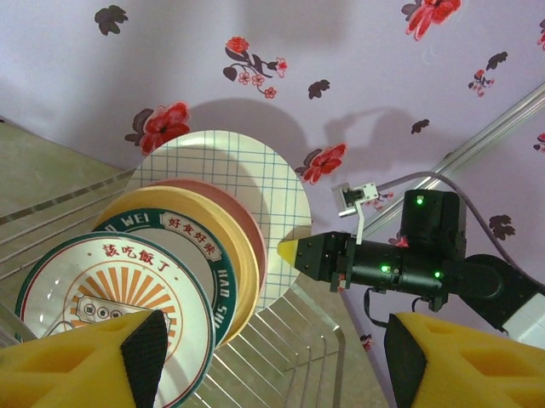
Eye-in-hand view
**From the tips of the fingers, how far is it to the tan plate at 188,203?
Options: 42.4 cm | 27.0 cm**
27.0 cm

**how far is the white sunburst plate at 99,276 in front of gripper along the direction its pointing
Options: 9.6 cm | 16.1 cm**
16.1 cm

**The gripper needs to line up with the white sunburst plate at 99,276; what side-to-side move does that take?
Options: right 16.2 cm | left 16.2 cm**
left 16.2 cm

